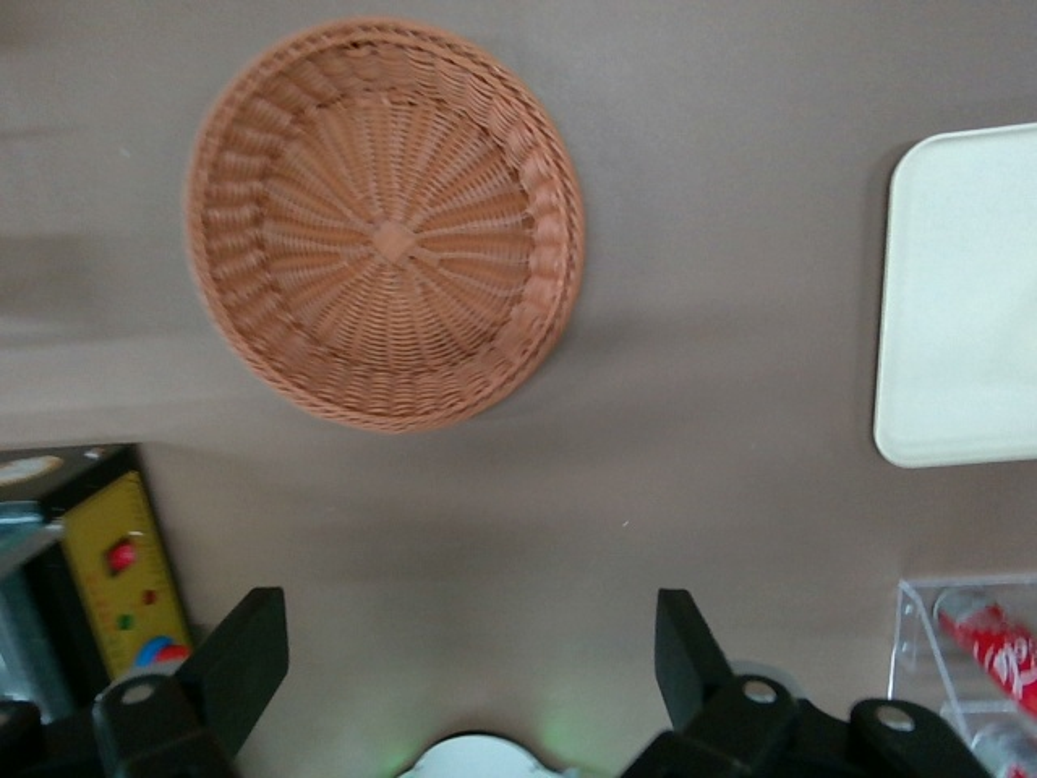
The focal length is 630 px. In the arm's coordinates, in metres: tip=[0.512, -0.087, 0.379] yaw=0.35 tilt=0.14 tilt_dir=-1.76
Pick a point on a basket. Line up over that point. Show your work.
Basket: pixel (386, 209)
Spot straight below the gripper: (535, 345)
Error right in the image ~ -0.119 m
Error up in the image ~ 0.100 m
Image right, in the arm's axes = (cos(yaw), sin(yaw)) = (cos(0.35), sin(0.35)) = (0.939, 0.343)
Image up, in the arm's axes = (-sin(yaw), cos(yaw)) = (-0.343, 0.939)
Move = error right * image right + error up * image up = -0.119 * (0.939, 0.343) + 0.100 * (-0.343, 0.939) = (-0.146, 0.053) m
New position = tip + move = (0.512, -0.087) + (-0.146, 0.053) = (0.366, -0.034) m
Length of the move = sqrt((-0.146)**2 + 0.053**2) = 0.155 m
Lined up already (within 0.02 m)? 0.155 >= 0.02, so no
